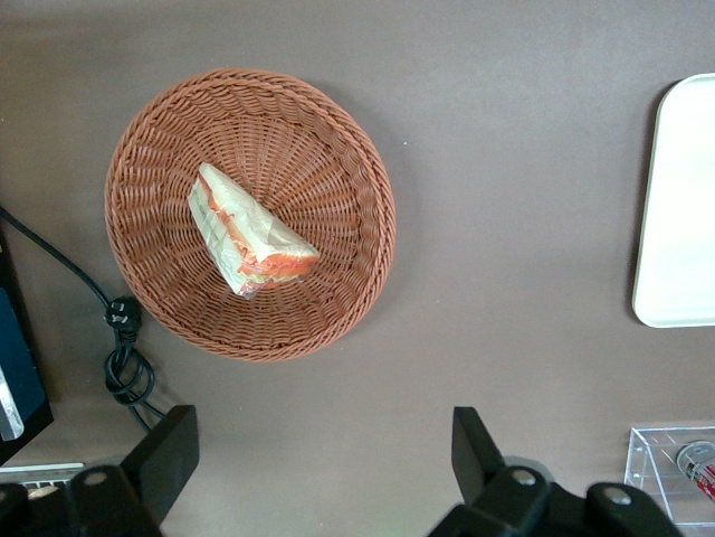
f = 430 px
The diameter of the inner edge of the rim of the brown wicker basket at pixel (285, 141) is 27.2 cm.
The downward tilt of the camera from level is 73°.
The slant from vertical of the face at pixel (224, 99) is 30°.
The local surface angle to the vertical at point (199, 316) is 31°.
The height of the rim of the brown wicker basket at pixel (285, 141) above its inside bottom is 4.7 cm.
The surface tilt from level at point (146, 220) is 62°.
